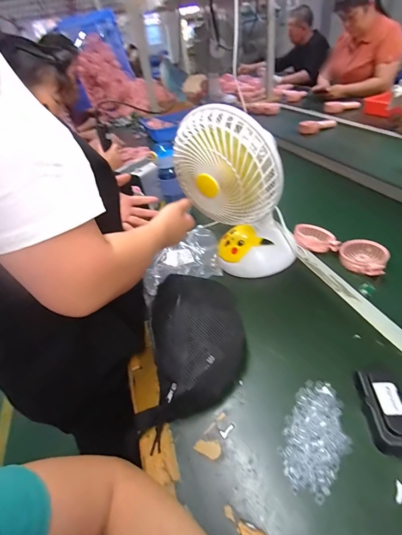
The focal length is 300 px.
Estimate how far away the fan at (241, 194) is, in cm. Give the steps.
Edge pixels: (208, 104), (265, 277)
Real size ≈ 34.1 cm
Size in pixels = √((265 − 208)² + (277 − 104)²) = 182 px
Distance = focal length × real size / size in pixels = 300 × 34.1 / 182 = 56.2 cm
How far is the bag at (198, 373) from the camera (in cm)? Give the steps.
Edge pixels: (185, 275), (159, 450)
Real size ≈ 28.4 cm
Size in pixels = √((185 − 159)² + (450 − 275)²) = 177 px
Distance = focal length × real size / size in pixels = 300 × 28.4 / 177 = 48.1 cm
